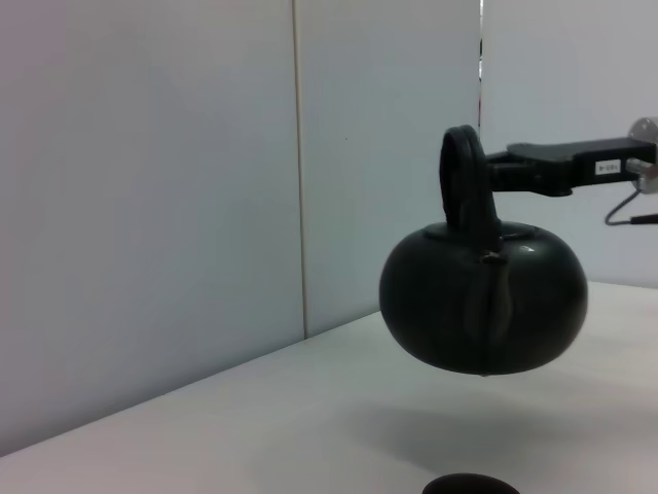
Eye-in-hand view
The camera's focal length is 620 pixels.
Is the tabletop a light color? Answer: Yes, it's white.
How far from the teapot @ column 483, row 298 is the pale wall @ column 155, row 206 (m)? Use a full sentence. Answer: The distance separating the pale wall @ column 155, row 206 and the teapot @ column 483, row 298 is roughly 0.287 m.
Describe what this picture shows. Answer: A robotic gripper holds a dark teapot by its handle above a white surface, with pale panels behind it and part of a round black object at the bottom edge.
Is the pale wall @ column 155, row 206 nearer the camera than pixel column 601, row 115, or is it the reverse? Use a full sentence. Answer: Of the pale wall @ column 155, row 206 and pixel column 601, row 115, the camera is closer to the pale wall @ column 155, row 206.
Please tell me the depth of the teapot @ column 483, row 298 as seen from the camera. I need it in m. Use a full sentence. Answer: The distance between the lens and the teapot @ column 483, row 298 is 0.338 m.
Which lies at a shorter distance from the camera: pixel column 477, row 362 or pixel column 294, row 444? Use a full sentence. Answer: From the camera's viewpoint, the closer of pixel column 477, row 362 and pixel column 294, row 444 is pixel column 477, row 362.
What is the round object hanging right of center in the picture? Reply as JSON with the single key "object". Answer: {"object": "teapot"}
